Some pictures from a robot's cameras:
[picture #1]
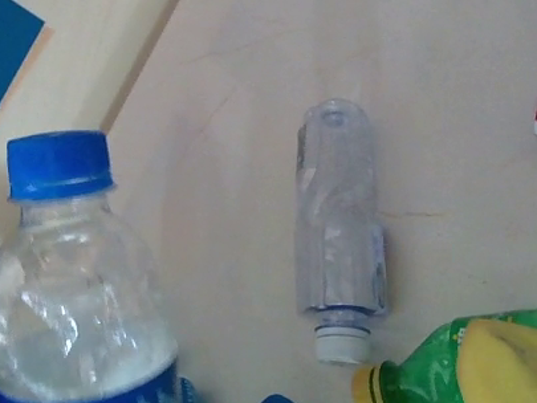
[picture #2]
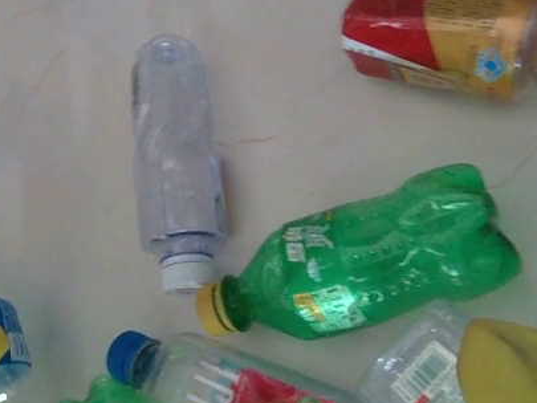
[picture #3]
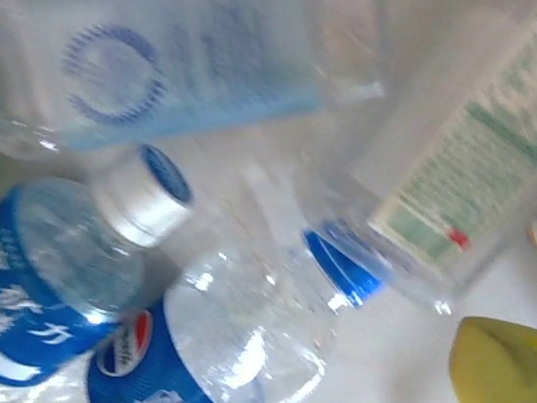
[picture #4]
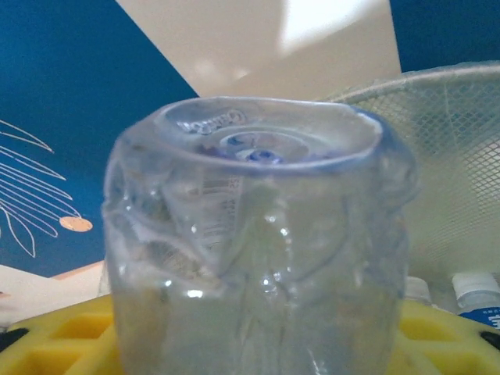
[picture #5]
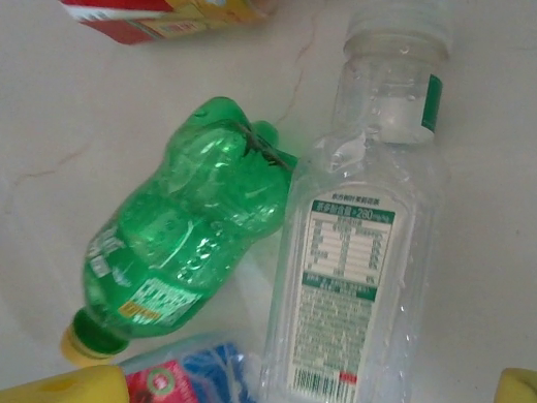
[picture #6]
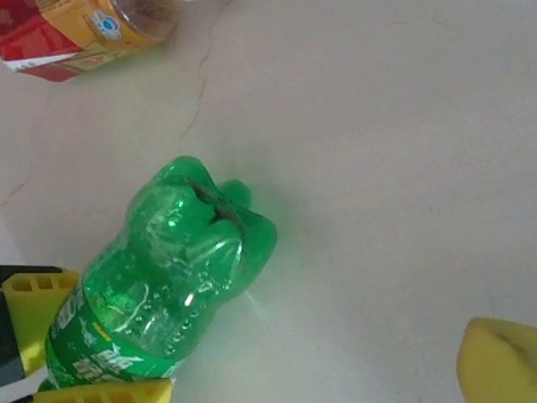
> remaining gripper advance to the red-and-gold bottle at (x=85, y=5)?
7.3 in ahead.
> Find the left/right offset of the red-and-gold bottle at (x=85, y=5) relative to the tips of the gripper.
Roughly 2.2 in to the left for the red-and-gold bottle at (x=85, y=5).
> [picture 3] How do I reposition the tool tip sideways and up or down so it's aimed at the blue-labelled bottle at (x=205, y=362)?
I'd say 0.1 in to the right and 2.7 in down.
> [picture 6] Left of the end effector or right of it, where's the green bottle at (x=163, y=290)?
I'd say left.
